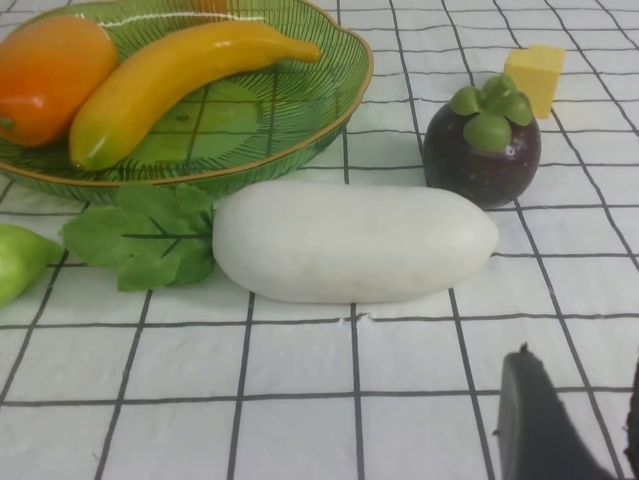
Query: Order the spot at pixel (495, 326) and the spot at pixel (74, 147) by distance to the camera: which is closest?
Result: Comparing the spot at pixel (495, 326) and the spot at pixel (74, 147), the smaller distance from the camera belongs to the spot at pixel (495, 326).
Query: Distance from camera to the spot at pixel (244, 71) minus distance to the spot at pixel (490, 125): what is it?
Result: The depth gap between the spot at pixel (490, 125) and the farther spot at pixel (244, 71) is 6.2 in.
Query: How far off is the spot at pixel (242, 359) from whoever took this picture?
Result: Measured from the camera, the spot at pixel (242, 359) is 10.4 in away.
